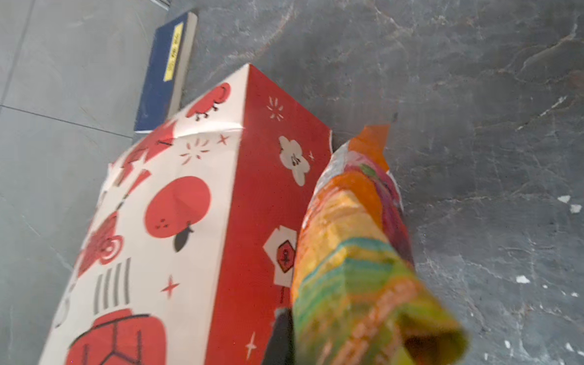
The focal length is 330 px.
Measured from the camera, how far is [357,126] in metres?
0.30

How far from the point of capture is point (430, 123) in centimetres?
25.8

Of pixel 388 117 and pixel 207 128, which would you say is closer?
pixel 207 128

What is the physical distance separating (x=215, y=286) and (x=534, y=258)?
193 millimetres

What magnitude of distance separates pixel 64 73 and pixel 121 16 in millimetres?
142

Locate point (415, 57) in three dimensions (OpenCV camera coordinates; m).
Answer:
(0.107, -0.102, 0.272)

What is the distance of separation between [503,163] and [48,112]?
0.69 metres

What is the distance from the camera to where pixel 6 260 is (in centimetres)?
60.9

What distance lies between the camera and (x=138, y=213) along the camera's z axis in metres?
0.21

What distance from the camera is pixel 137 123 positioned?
0.59m

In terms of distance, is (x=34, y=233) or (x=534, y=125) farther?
(x=34, y=233)

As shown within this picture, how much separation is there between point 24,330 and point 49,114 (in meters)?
0.36

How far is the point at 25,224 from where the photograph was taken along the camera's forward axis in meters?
0.61

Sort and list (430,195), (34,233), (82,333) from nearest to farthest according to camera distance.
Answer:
(82,333), (430,195), (34,233)

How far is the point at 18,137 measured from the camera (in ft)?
1.89

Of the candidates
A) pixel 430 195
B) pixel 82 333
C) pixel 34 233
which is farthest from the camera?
pixel 34 233

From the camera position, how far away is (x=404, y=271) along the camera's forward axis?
0.249ft

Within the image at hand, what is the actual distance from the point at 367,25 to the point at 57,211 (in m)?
0.63

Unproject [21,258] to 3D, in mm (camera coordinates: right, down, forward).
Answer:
(-465, 117, 624)

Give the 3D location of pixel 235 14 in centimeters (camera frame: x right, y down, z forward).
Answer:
(-8.1, -22.6, 45.9)

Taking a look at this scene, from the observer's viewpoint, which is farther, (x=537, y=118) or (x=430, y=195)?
(x=430, y=195)

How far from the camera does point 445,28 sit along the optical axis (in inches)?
10.10

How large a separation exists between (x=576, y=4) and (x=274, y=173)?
230 millimetres
